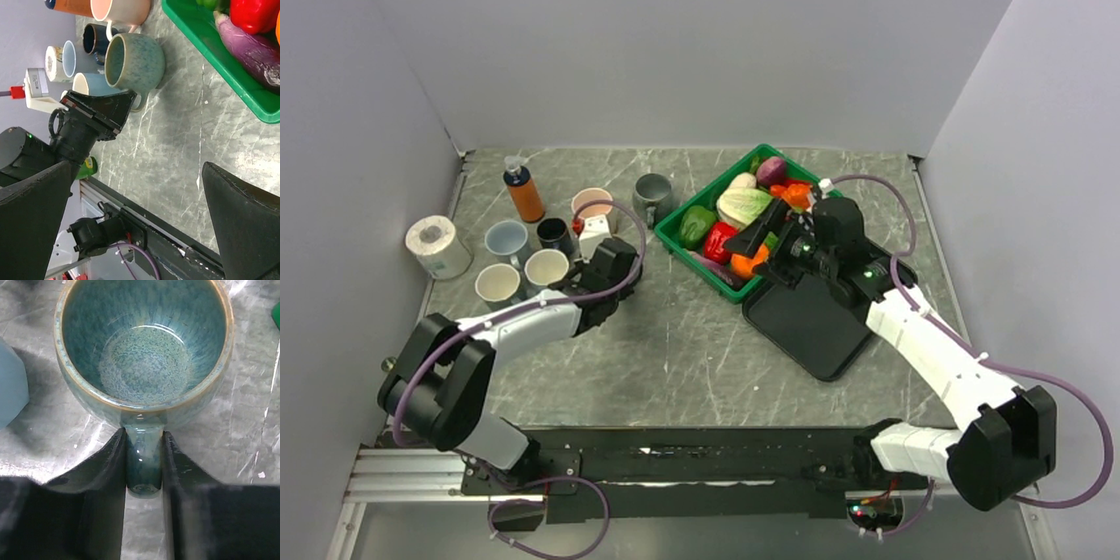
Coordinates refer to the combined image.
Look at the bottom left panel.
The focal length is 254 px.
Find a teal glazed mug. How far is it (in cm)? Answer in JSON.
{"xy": [145, 346], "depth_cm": 18.5}
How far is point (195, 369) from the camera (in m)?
0.18
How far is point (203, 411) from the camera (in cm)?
22.1
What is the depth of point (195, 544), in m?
0.04
